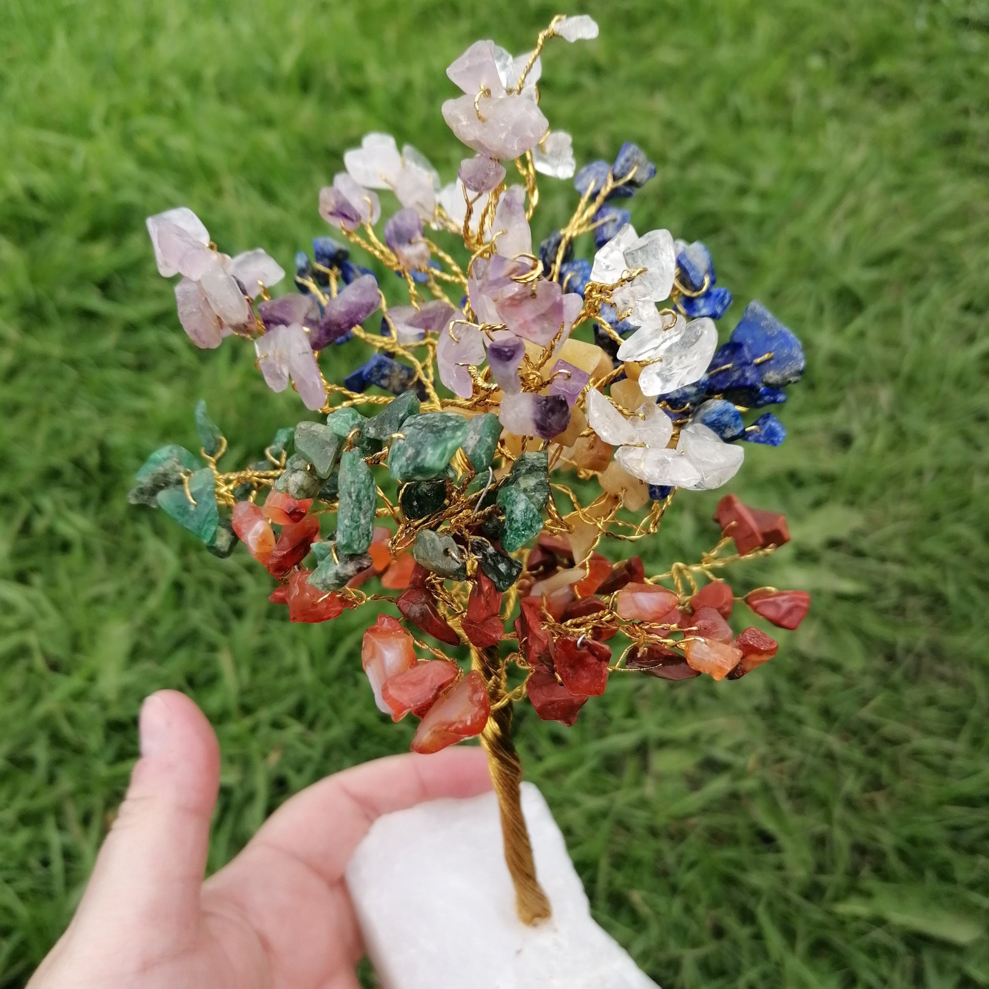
length of the red jasper chip at <454, 715> = 19 mm
the gold wire wrapping at <508, 788> measured length = 64 mm
the wire gemstone tree width (real) = 130 mm
